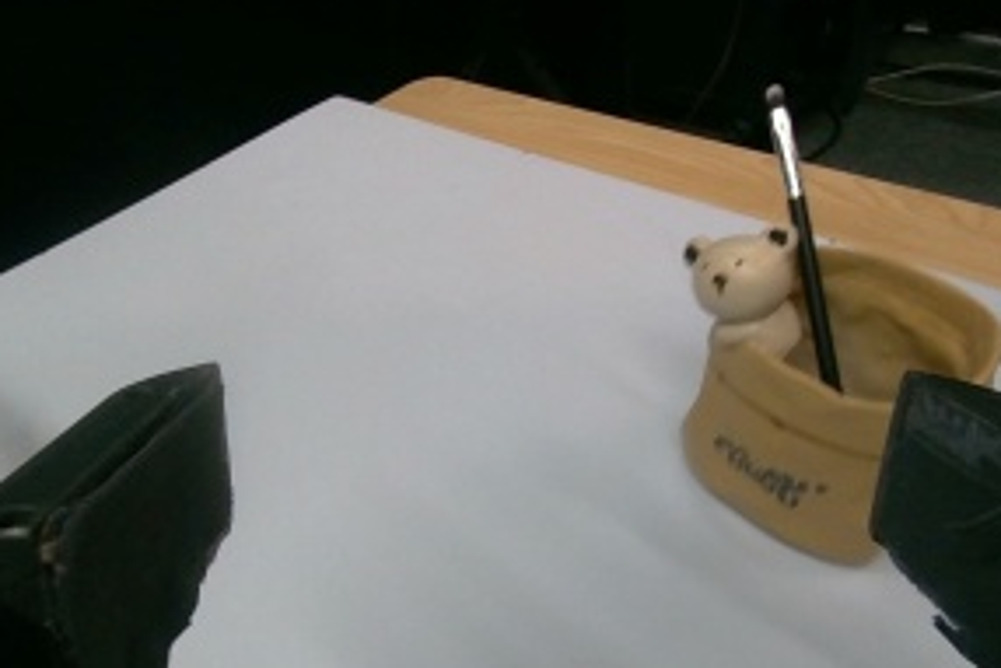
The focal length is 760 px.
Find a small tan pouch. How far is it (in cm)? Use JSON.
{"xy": [782, 438], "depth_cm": 22.7}
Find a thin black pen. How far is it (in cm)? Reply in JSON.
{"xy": [817, 309], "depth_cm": 22.0}
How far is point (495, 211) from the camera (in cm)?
44.1
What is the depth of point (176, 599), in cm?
7.8
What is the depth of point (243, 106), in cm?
114.4
